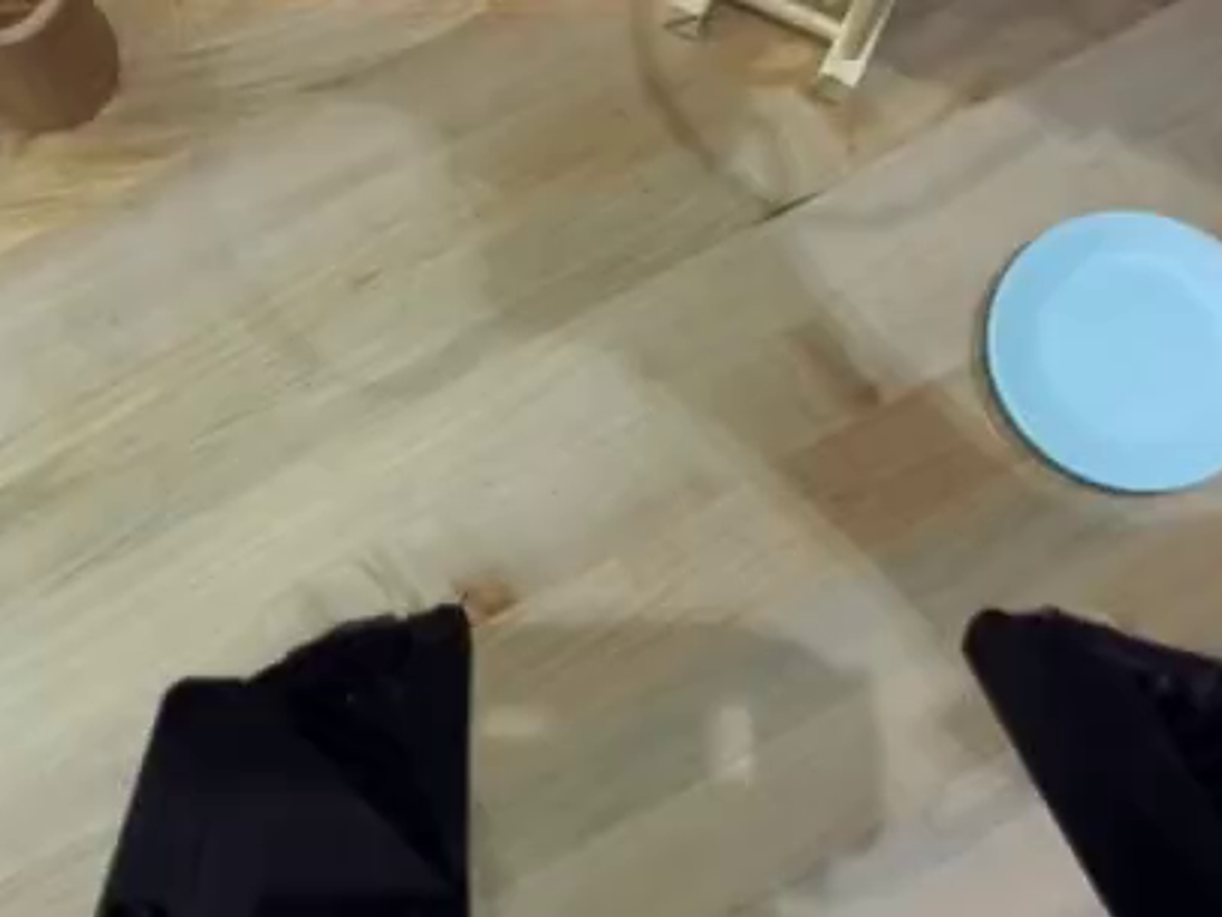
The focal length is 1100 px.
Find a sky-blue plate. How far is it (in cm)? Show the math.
Location: (1132, 315)
Edges: (1136, 212), (1136, 490)
Apparent span = 490 − 212 = 278 px
Real span ≈ 11.4 cm
Depth = focal length × real span ÷ apparent span = 1100 × 11.4 ÷ 278 = 45.1 cm
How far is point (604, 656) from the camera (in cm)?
42.1
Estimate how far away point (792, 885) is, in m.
0.407
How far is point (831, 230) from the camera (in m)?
0.448
